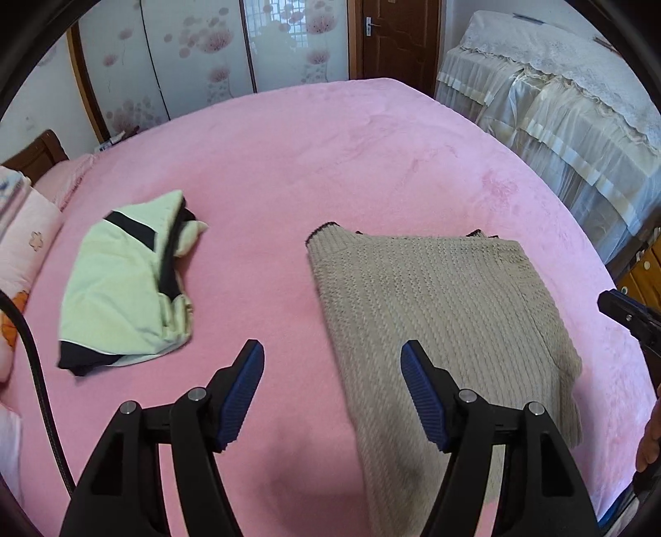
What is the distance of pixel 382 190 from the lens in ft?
1.330

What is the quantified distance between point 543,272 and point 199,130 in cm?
104.7

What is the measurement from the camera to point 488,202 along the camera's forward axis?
1.252 feet

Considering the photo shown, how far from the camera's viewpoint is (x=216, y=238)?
0.365m

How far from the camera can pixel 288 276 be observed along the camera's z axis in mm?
310

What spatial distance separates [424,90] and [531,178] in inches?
97.22

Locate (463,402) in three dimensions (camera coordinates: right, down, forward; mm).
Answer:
(44, 40, 68)

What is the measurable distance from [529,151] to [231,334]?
4.125 feet

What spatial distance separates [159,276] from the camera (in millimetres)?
277

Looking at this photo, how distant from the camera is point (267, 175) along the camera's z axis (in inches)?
18.12

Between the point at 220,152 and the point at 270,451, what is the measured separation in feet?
2.165

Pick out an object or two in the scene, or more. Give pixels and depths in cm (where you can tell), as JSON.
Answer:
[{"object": "black cable", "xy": [37, 372]}, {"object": "pink bed", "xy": [330, 165], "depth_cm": 46.1}, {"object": "beige knit sweater", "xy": [433, 314]}]

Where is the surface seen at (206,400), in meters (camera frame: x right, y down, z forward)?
(-0.040, 0.039, 0.068)

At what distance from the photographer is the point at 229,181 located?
46.3 centimetres

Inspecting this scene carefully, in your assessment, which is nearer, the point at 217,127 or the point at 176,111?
the point at 217,127

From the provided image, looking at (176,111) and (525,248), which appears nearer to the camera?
(525,248)

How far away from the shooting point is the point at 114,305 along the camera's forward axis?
0.852 ft

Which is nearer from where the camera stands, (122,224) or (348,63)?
(122,224)
